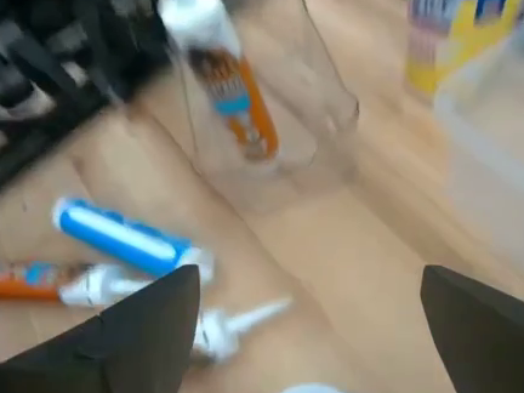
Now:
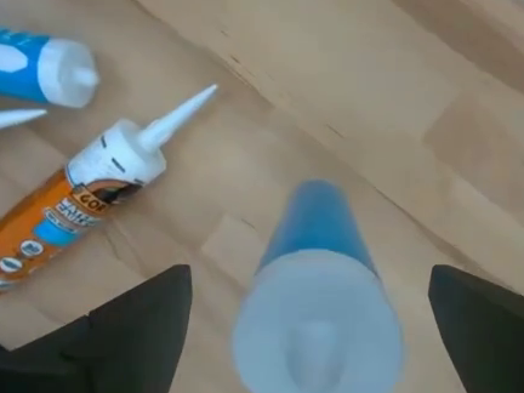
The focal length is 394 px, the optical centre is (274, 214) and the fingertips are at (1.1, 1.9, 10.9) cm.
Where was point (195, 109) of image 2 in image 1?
[272, 313]
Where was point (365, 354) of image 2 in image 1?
out of view
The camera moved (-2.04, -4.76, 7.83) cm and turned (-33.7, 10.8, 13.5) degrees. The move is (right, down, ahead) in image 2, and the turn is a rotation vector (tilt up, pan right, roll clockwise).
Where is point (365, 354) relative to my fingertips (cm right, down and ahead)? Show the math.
Match in image 1: out of view, so can't triangulate
Depth: about 10.2 cm
Right of the camera = (x - centre x) * depth / focal length = (365 - 274) * 10.2 / 394 = 2.4 cm
Down from the camera = (y - centre y) * depth / focal length = (354 - 214) * 10.2 / 394 = 3.6 cm
From the fingertips = (right, down, depth) - fingertips = (2.4, 3.6, 10.2) - (1.1, 1.9, 10.9) = (1.3, 1.7, -0.7) cm
Would closing now pinch that exact spot? maybe
